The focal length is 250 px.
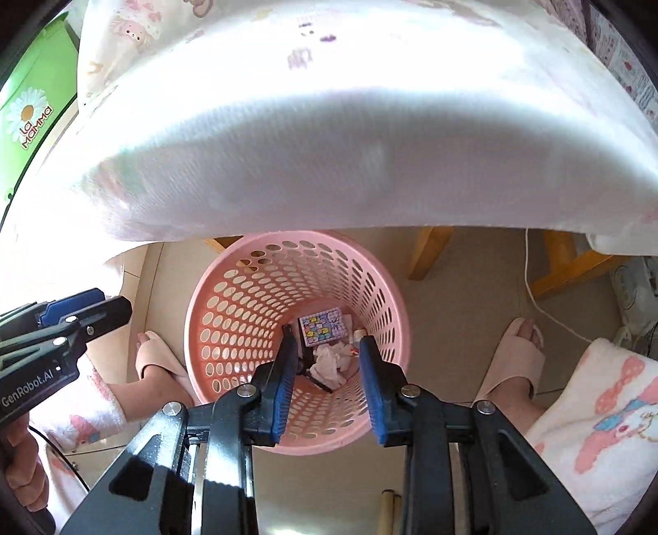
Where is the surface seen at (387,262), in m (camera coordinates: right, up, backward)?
(0.109, 0.028, -0.466)

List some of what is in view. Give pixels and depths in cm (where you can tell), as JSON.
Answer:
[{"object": "pink perforated basket", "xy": [230, 329], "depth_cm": 32.9}, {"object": "crumpled pinkish-white tissue", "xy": [331, 364], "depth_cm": 41.2}, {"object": "green box", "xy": [29, 110]}, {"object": "dark strip", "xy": [314, 378], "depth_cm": 41.7}, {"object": "small printed card", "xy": [322, 326], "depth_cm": 42.6}]

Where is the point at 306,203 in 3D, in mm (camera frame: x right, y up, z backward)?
(-6, 19, -62)

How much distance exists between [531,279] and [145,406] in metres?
0.762

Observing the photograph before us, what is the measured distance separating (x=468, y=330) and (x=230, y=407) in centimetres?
44.8

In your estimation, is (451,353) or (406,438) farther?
(451,353)

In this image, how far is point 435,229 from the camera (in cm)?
27.3

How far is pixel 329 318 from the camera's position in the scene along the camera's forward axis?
429 mm

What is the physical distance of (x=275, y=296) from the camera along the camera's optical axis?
1.306ft

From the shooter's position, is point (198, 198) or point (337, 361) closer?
point (198, 198)

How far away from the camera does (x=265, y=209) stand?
0.065 metres

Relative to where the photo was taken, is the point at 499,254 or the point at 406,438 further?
the point at 499,254

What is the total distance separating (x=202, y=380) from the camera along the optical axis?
0.801 ft

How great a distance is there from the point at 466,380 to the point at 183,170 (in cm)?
48.6

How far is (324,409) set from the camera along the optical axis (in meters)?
0.315

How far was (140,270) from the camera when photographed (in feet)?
1.678

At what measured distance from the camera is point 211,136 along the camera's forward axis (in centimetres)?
4.8

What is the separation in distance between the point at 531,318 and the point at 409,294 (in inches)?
10.62
